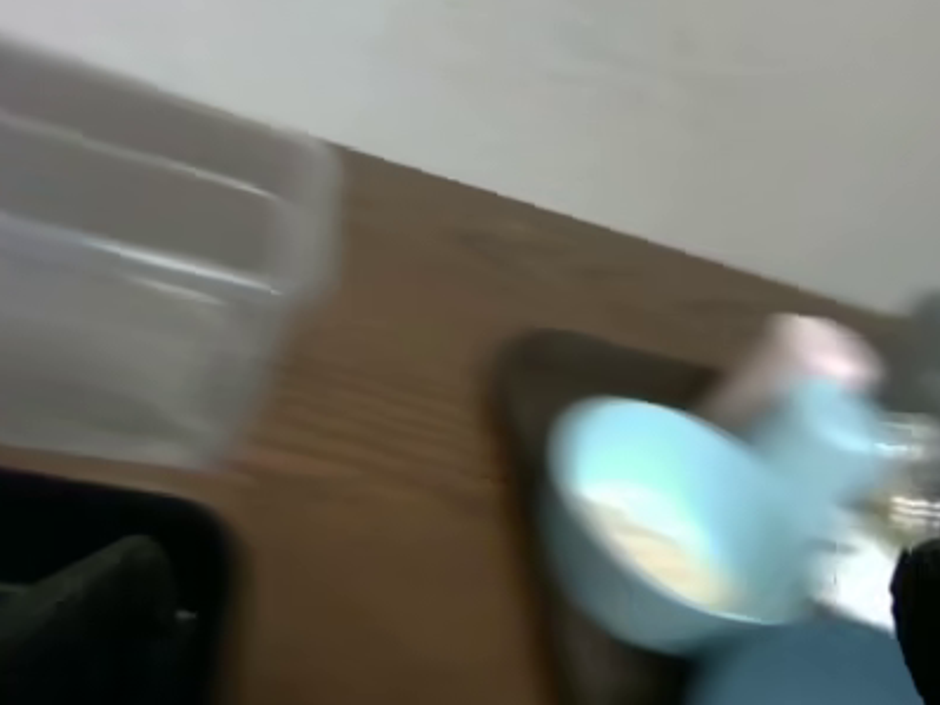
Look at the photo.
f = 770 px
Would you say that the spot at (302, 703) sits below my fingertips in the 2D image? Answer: yes
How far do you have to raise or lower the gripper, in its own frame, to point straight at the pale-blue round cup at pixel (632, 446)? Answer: down by 0.157 m
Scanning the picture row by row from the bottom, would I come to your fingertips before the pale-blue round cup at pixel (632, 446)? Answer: yes
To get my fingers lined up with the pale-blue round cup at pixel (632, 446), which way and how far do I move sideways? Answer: right by 0.046 m
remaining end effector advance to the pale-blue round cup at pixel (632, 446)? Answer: 0.242 m
